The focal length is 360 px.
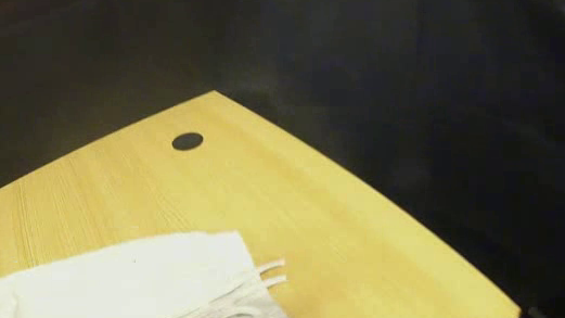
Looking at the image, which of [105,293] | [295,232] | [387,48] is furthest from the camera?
[387,48]

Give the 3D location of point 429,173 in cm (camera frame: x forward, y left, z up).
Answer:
(79.5, -36.3, -2.4)

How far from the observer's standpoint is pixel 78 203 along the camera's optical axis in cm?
45.4

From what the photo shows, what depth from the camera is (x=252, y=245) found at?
39.0 cm

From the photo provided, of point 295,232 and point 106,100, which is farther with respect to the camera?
point 106,100

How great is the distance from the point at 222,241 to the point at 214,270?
0.04m

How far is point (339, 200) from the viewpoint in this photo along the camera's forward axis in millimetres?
458

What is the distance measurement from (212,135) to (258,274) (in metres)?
0.34

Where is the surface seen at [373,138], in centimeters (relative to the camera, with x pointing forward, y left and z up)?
(79.7, -21.6, 5.8)

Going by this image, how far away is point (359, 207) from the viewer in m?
0.45

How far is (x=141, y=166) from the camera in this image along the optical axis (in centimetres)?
53.1

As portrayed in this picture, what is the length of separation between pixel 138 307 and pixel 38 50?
0.46m

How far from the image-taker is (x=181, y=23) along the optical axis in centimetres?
59.2

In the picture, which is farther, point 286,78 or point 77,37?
point 286,78

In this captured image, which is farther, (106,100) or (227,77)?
(227,77)

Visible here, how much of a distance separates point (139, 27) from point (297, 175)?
393mm

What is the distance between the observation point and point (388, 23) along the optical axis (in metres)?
0.65

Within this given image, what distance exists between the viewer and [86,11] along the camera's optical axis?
45.1cm

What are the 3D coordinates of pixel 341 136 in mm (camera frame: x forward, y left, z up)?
(822, -141, 63)

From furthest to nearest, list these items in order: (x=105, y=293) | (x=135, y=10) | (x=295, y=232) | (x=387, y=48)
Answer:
1. (x=387, y=48)
2. (x=135, y=10)
3. (x=295, y=232)
4. (x=105, y=293)

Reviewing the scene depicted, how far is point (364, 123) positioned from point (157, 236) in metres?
0.56

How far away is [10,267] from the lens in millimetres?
338

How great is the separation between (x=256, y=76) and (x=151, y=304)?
602mm
